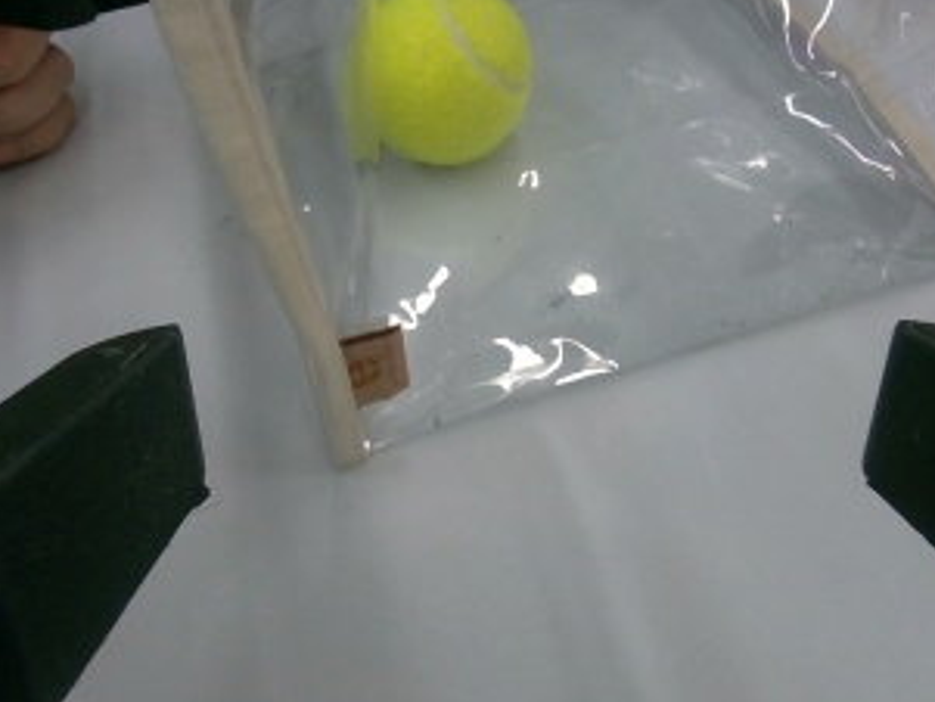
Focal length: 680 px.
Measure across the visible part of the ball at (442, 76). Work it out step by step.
Real size ≈ 7.0 cm
Edge pixels: (346, 76), (529, 76)
Size in the image = 529 − 346 = 183 px
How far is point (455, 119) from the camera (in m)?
0.243
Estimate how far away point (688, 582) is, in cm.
19.8
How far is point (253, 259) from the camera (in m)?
0.263
